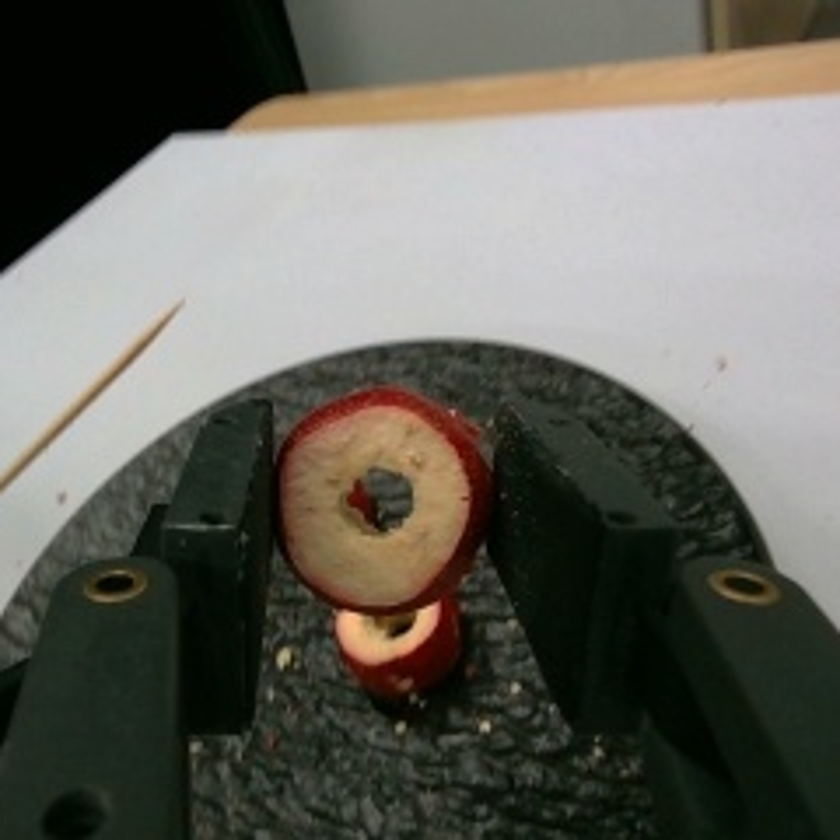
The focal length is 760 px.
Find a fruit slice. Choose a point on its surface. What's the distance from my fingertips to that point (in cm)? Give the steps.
Where the fingertips would meet: pixel (383, 463), depth ≈ 11.2 cm
Fruit slice: pixel (400, 649), depth ≈ 16.8 cm
Ahead = object depth - fingertip depth = 16.8 - 11.2 = 5.6 cm
Right of the fingertips ≈ 0.8 cm
Down from the fingertips ≈ 4.4 cm
Total distance = √(ahead² + right² + down²) = √(5.6² + 0.8² + 4.4²) = 7.2 cm
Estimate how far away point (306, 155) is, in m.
0.482
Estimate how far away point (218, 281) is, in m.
0.398
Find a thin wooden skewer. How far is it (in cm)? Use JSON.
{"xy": [120, 362], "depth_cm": 37.6}
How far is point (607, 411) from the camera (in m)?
0.204
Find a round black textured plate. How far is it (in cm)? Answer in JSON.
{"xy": [467, 764], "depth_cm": 16.1}
